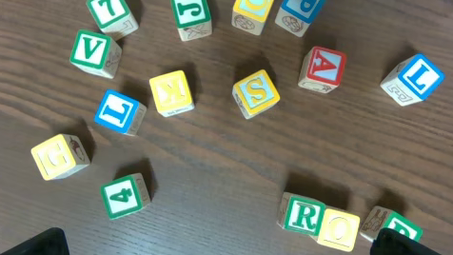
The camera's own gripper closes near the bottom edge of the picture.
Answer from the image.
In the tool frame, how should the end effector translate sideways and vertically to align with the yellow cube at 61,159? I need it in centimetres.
Left 12.9 centimetres, down 5.7 centimetres
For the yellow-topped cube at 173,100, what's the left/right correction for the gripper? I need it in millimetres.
Left 36 millimetres
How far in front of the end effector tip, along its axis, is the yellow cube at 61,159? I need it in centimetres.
15.1 centimetres
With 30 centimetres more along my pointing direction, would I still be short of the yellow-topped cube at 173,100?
No
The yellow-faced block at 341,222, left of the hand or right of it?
Right
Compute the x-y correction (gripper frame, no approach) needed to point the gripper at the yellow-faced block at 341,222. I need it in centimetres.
Right 10.1 centimetres, down 10.0 centimetres
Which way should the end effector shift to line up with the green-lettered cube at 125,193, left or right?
Left
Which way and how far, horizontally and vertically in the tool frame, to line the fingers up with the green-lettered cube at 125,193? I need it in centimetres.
Left 7.5 centimetres, down 8.1 centimetres
